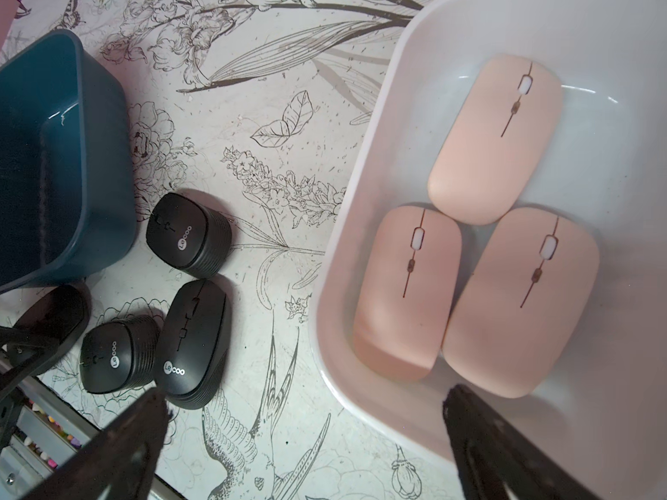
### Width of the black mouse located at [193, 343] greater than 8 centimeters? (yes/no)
no

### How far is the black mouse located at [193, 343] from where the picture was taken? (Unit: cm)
Around 23.1 centimeters.

